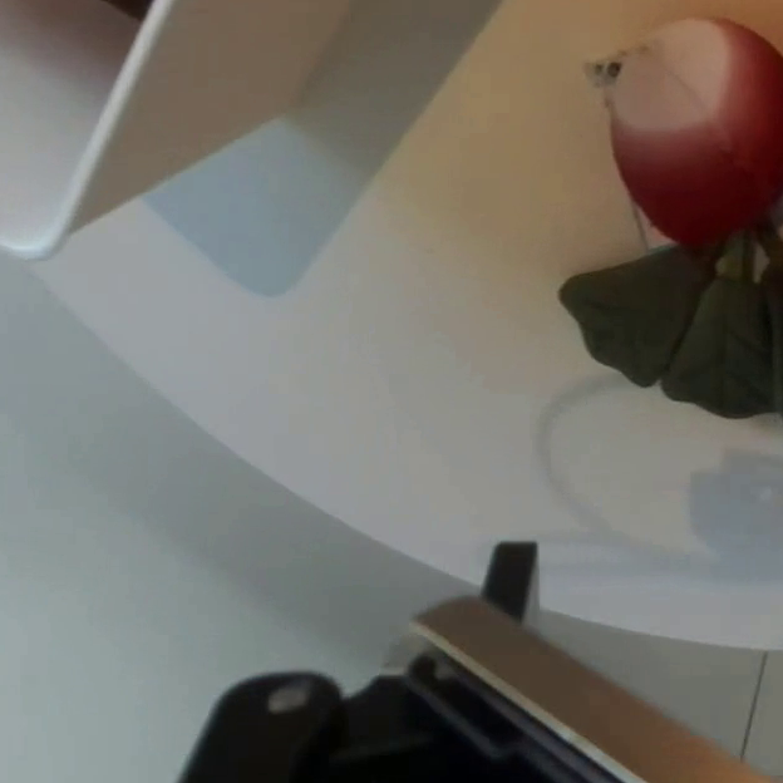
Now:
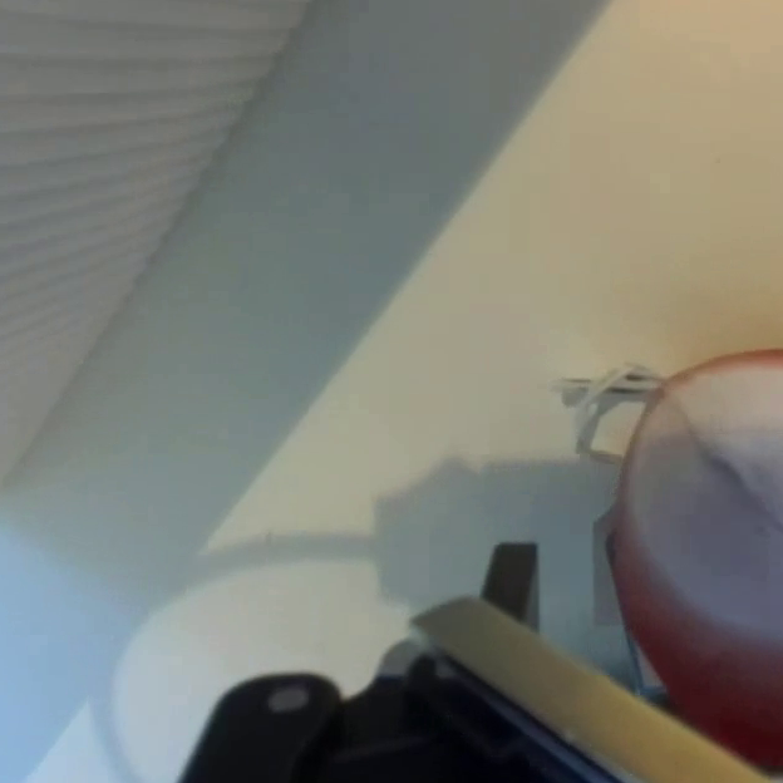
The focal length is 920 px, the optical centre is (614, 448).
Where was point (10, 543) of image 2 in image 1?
[304, 138]
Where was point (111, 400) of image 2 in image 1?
[361, 51]
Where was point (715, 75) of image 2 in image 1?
out of view
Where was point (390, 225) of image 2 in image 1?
out of view
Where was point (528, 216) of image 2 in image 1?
out of view
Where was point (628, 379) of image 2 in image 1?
[638, 48]
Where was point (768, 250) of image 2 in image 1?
out of view
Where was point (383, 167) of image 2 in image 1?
out of view
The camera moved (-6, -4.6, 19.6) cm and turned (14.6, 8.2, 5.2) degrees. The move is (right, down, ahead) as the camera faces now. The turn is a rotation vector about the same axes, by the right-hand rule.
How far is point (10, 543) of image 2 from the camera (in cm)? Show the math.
In image 1: (304, 138)
Lens distortion: small
With the camera's turn undone = (304, 138) rotated by (-14.6, -8.2, -5.2) degrees = (151, 408)
Parallax in x = 151 − 10 = 141 px
Pixels from centre = 151 − 614 = -463 px
Depth = (focal length × move right − pixels from centre × move ahead) ÷ parallax = (920 × (-6) − (-463) × 19.6) ÷ 141 = (-5520 − (-9074.8)) ÷ 141 = 3554.8 ÷ 141 = 25.2 cm
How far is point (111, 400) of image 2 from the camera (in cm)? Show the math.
In image 1: (361, 51)
Lens distortion: small
With the camera's turn undone = (361, 51) rotated by (-14.6, -8.2, -5.2) degrees = (211, 323)
Parallax in x = 211 − 111 = 100 px
Pixels from centre = 211 − 614 = -403 px
Depth = (focal length × move right − pixels from centre × move ahead) ÷ parallax = (920 × (-6) − (-403) × 19.6) ÷ 100 = (-5520 − (-7898.8)) ÷ 100 = 2378.8 ÷ 100 = 23.8 cm
